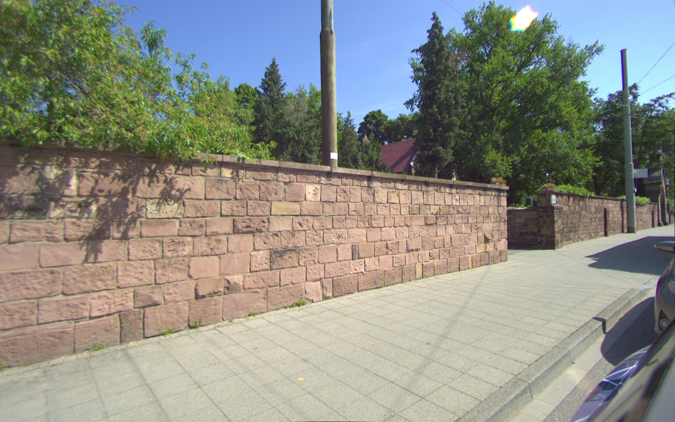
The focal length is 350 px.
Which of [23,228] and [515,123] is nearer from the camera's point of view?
[23,228]

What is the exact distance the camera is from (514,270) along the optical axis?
7.65 m

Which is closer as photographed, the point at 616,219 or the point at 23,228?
the point at 23,228

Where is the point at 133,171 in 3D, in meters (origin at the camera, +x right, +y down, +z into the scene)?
(-2.07, -0.35, 3.62)

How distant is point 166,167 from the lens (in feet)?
12.5

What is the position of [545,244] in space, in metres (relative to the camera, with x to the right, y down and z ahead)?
(7.73, 1.31, 12.71)

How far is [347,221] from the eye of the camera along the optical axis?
18.2ft

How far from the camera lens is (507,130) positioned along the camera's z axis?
3370 centimetres

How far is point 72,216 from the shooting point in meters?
3.28

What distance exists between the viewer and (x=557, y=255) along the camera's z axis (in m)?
10.6

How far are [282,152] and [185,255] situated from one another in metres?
22.5

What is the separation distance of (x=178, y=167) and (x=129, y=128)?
23.6 inches

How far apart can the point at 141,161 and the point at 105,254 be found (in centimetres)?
96

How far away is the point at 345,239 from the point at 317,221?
64 centimetres

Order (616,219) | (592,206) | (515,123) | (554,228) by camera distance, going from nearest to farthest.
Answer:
(554,228)
(592,206)
(616,219)
(515,123)

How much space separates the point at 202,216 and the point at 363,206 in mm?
2654

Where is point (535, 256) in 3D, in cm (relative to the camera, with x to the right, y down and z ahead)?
(605, 143, 1044)

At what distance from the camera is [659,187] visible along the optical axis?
29.1 metres

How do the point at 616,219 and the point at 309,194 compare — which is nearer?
the point at 309,194

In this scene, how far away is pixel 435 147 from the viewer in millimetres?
17254

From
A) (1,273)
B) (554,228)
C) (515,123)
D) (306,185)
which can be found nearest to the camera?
(1,273)

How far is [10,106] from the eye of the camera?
8.66ft

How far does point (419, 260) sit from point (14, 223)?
5.84m
